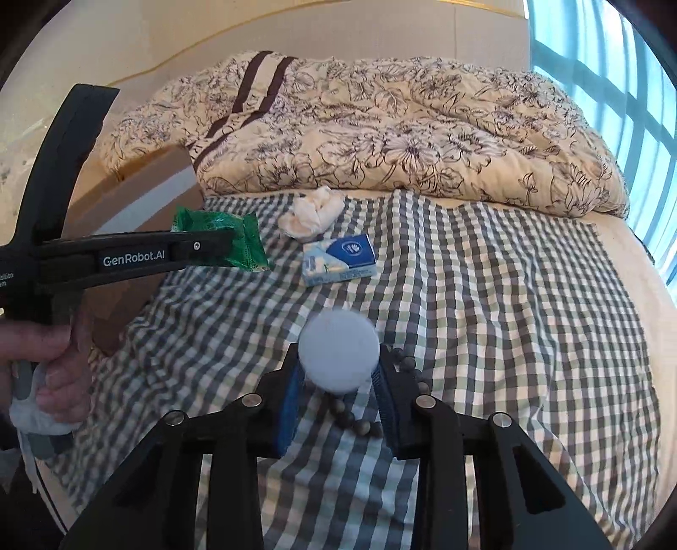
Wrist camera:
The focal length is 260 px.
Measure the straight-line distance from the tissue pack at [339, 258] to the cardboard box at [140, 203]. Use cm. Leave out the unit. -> 24.2
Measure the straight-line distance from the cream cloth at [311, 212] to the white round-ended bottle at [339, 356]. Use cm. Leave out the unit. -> 22.4
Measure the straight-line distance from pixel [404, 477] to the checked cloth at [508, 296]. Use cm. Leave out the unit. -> 18.4
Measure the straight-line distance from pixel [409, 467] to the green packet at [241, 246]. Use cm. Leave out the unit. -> 19.0
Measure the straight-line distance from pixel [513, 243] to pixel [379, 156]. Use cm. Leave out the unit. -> 22.5
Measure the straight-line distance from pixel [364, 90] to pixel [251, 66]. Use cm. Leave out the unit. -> 39.6
